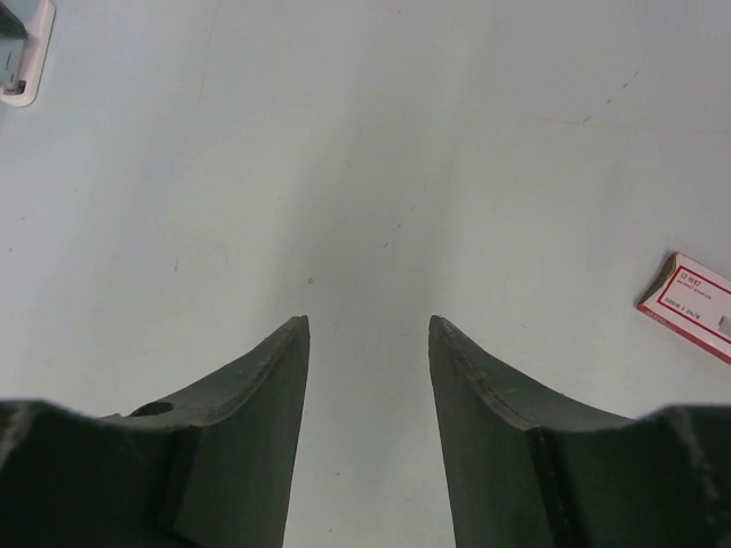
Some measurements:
Q: Say whether the spot at (623, 252) is located less than 0.4 m from the camera that shot this.
A: yes
Q: checking depth order, the spot at (288, 276) or the spot at (476, 498) nearer the camera?
A: the spot at (476, 498)
Q: How distant is the spot at (51, 120) from the spot at (419, 324) (meters)? Round it.
A: 0.37 m
Q: Length of the straight line joining the spot at (476, 498) and the spot at (452, 57) (meters)? Round it.
A: 0.32 m
Q: From the camera, how far is the spot at (419, 324) (meters)? Round it.
A: 0.29 m
